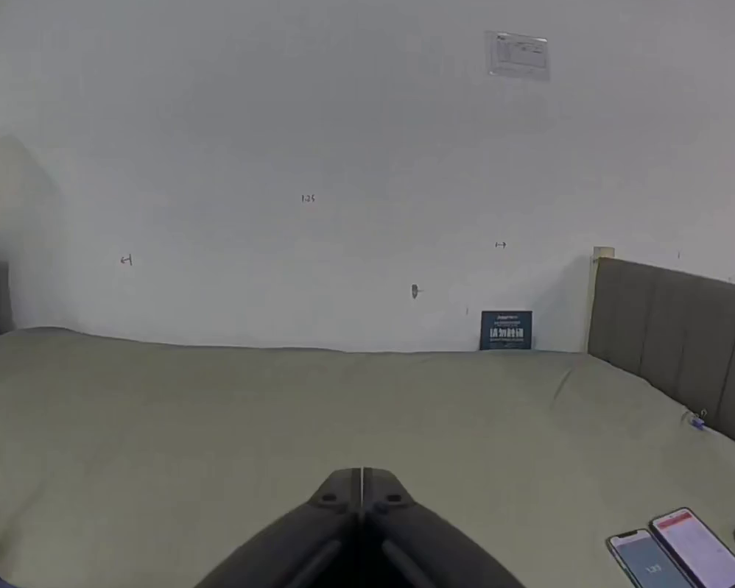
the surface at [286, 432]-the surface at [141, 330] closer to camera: surface at [286, 432]
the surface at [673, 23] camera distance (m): 1.1
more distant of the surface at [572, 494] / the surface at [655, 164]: surface at [655, 164]
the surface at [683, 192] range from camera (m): 1.3
